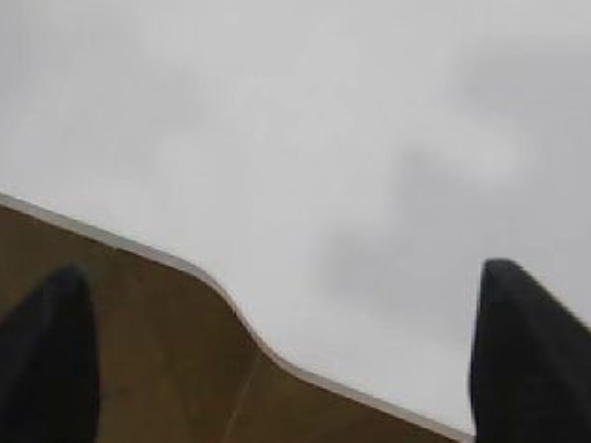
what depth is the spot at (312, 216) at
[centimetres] 39.2 centimeters
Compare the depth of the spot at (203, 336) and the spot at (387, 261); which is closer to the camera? The spot at (387, 261)
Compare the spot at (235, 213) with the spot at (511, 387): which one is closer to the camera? The spot at (511, 387)
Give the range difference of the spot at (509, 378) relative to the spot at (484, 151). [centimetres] -29.8 centimeters
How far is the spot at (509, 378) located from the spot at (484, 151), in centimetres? 30.7 centimeters
